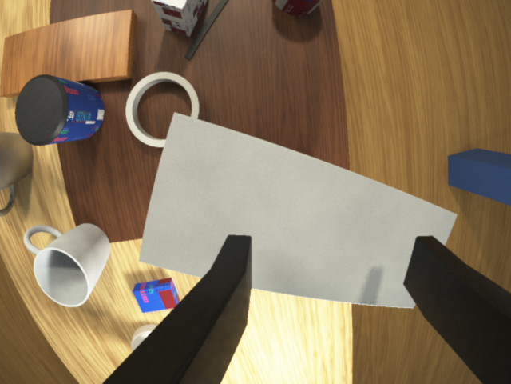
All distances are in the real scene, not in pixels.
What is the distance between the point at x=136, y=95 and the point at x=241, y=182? About 10 in
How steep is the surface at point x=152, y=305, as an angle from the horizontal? About 0°
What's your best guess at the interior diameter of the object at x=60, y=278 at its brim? About 3 in
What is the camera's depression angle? About 74°
